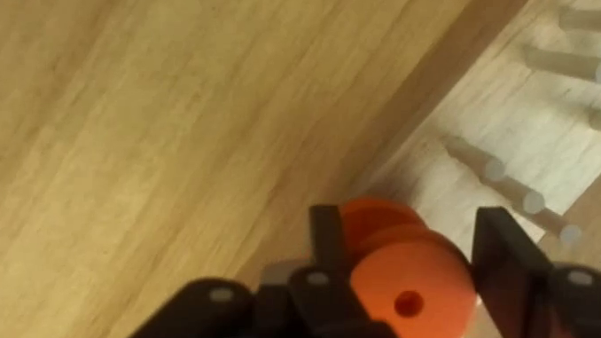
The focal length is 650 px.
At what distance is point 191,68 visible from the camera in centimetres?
18.4

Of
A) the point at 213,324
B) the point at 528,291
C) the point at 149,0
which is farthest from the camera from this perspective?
the point at 149,0

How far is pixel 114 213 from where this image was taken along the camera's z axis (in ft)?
0.625

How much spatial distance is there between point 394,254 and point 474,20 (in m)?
0.078

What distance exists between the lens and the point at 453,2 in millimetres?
190

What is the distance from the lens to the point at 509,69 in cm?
18.9

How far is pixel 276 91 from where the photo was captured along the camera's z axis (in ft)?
0.620

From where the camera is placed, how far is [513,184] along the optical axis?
7.02 inches

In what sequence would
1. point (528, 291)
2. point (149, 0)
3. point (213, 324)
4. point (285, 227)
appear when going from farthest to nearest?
point (285, 227), point (149, 0), point (528, 291), point (213, 324)

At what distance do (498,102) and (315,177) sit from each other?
0.190 feet

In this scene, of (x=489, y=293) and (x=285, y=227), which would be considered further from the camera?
(x=285, y=227)

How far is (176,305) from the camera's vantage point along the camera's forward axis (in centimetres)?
11.5

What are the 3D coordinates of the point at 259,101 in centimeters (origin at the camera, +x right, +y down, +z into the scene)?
(-1.2, -2.0, 18.9)

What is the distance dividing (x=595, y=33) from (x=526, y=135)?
0.112 ft

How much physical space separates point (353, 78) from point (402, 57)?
0.63 inches

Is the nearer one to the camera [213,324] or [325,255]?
[213,324]

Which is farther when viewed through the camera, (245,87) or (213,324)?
(245,87)

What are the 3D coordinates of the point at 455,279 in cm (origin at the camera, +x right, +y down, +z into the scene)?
(3.8, 2.7, 16.1)

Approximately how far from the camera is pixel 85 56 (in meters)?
0.179

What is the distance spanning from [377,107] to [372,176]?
21mm

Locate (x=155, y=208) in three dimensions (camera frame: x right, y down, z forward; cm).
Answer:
(-4.3, 1.2, 19.2)

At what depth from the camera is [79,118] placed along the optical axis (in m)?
0.183
